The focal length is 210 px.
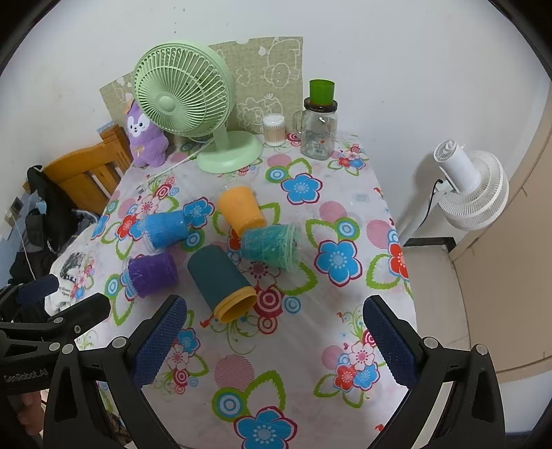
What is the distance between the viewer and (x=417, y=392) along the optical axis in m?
0.041

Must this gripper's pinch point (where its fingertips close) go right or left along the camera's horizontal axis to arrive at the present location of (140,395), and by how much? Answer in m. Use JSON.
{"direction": "left", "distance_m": 0.043}

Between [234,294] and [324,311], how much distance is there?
0.135 metres

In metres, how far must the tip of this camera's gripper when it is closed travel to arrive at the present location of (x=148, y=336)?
0.080

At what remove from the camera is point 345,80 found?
41.8 centimetres

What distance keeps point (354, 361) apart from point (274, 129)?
511mm

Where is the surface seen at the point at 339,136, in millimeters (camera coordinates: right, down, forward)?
(186, -286, 542)

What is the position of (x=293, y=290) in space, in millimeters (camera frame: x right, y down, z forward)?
(29, 83, 318)

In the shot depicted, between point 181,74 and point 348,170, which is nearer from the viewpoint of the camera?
point 181,74

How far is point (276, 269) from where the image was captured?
1.111 feet

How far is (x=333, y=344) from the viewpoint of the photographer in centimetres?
26.8

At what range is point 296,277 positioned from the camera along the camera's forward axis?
329mm

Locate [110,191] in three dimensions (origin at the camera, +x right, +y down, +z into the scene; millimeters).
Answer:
(-692, -192, 688)

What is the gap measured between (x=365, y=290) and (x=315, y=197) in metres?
0.207

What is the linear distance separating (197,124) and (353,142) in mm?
414

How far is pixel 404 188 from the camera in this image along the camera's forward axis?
722 millimetres

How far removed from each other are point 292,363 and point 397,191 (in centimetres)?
76.6

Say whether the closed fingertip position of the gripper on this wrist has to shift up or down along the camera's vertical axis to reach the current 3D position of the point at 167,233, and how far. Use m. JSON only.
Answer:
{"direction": "up", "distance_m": 0.042}

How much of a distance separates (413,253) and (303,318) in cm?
116.9

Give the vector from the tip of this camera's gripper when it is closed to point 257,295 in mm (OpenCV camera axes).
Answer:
(-27, 54, 187)

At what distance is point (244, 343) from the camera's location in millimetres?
278

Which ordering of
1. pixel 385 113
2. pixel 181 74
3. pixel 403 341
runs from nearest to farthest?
pixel 403 341
pixel 181 74
pixel 385 113

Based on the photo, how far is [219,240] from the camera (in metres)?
0.376

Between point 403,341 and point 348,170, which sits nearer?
point 403,341

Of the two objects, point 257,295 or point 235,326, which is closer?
point 235,326

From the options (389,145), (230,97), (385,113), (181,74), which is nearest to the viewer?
(181,74)

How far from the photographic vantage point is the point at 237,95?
470mm
